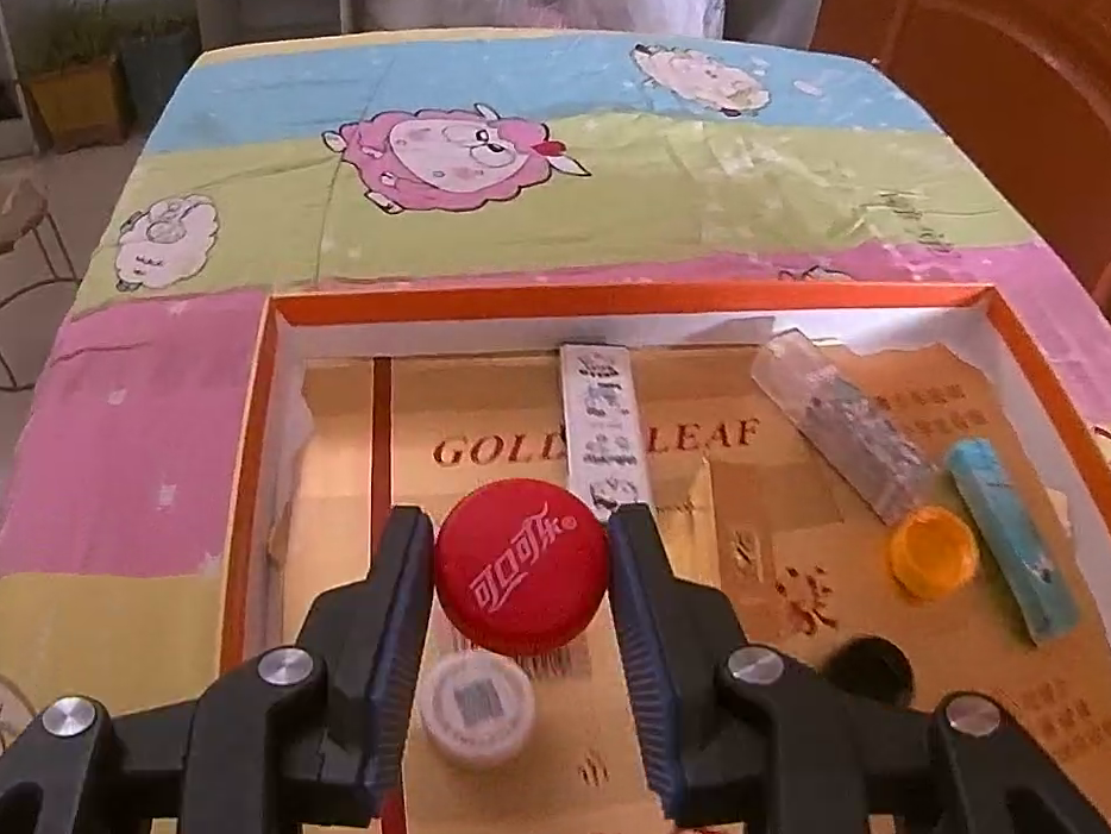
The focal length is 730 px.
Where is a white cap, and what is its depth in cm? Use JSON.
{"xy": [475, 710], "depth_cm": 16.4}
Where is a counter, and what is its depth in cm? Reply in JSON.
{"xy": [650, 171], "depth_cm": 37.0}
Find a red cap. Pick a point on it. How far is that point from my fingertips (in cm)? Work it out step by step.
Where the fingertips would meet: at (523, 529), depth: about 13.1 cm
Red cap: at (520, 581), depth: about 11.2 cm
Ahead = object depth - fingertip depth = 11.2 - 13.1 = -1.9 cm
Right of the fingertips: about 0.0 cm
Down from the fingertips: about 0.4 cm
Distance = sqrt(ahead^2 + right^2 + down^2) = sqrt((-1.9)^2 + 0.0^2 + 0.4^2) = 1.9 cm
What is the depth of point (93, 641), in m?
0.17
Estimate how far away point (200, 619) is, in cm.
18.6
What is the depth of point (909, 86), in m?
0.79
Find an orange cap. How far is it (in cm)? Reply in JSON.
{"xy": [929, 551], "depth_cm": 20.3}
